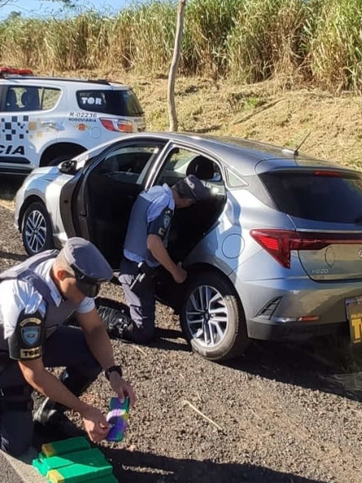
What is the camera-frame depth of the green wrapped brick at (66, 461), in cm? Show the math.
Edge pixels: (33, 466), (104, 456)
Actual size across the line of sight ≈ 33.7 cm
Size in pixels = sqrt((104 - 33)^2 + (466 - 456)^2) = 72 px
Focal length ≈ 640 px
Depth = focal length * actual size / size in pixels = 640 * 33.7 / 72 = 299.6 cm
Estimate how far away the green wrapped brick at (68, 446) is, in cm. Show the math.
Edge pixels: (40, 452), (88, 441)
Actual size across the line of sight ≈ 23.9 cm
Size in pixels = sqrt((88 - 40)^2 + (452 - 441)^2) = 49 px
Depth = focal length * actual size / size in pixels = 640 * 23.9 / 49 = 312.2 cm
